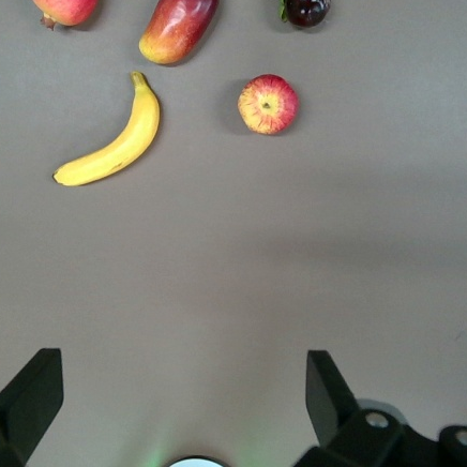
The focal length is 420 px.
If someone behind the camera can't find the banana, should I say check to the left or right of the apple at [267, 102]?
left

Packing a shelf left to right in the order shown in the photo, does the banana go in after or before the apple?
before

